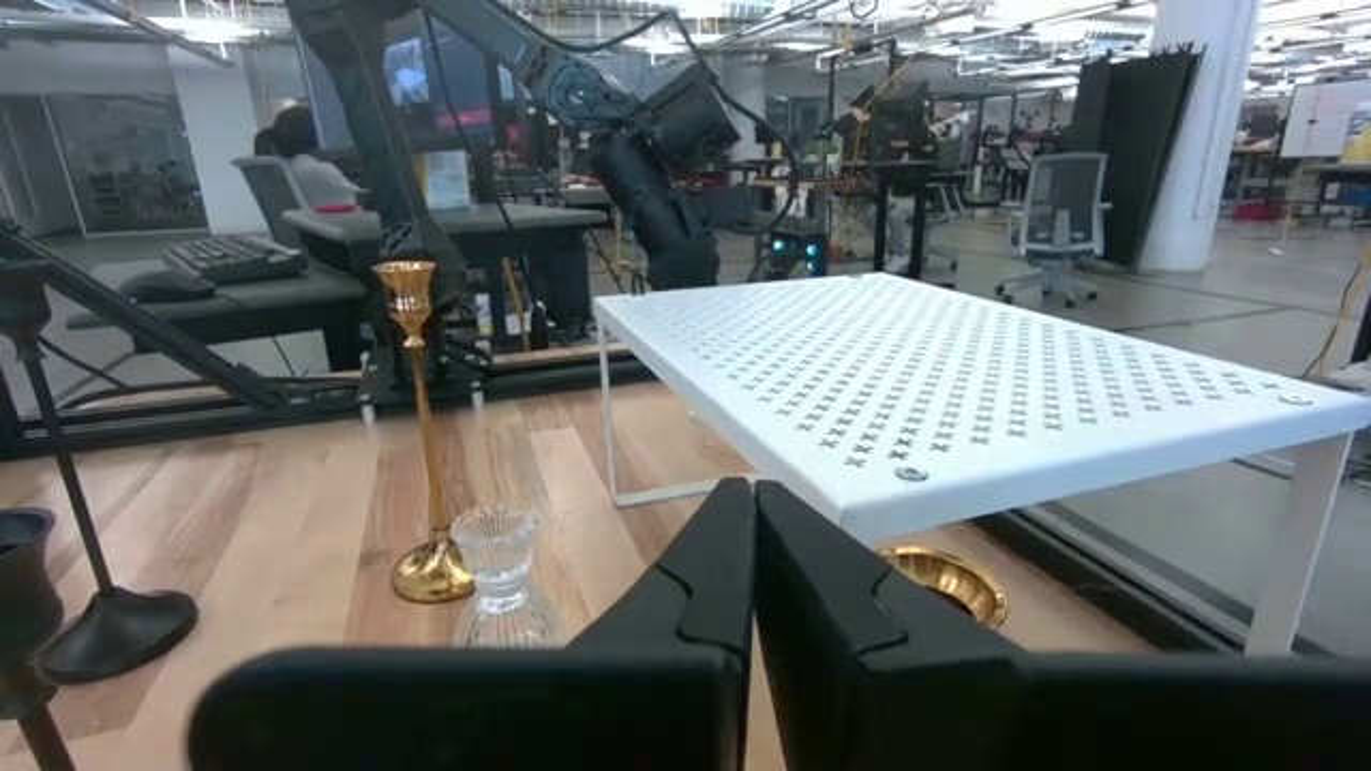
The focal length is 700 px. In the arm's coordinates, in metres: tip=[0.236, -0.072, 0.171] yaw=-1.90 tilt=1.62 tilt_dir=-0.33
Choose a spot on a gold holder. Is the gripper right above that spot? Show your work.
Gold holder: at (431, 579)
Going straight down, the gripper lands: below the image
Offset right in the image ≈ -0.167 m
Offset up in the image ≈ 0.259 m
Image right, in the arm's axes = (cos(yaw), sin(yaw)) = (cos(-1.90), sin(-1.90)) = (-0.323, -0.946)
Image up, in the arm's axes = (-sin(yaw), cos(yaw)) = (0.946, -0.323)
Move = offset right × image right + offset up × image up = -0.167 × (-0.323, -0.946) + 0.259 × (0.946, -0.323) = (0.299, 0.074) m
Goal = tip + move = (0.236, -0.072) + (0.299, 0.074) = (0.535, 0.002) m
Length of the move = √(0.299² + 0.074²) = 0.308 m
Lined up (within 0.02 m)? 0.308 ≥ 0.02, so no
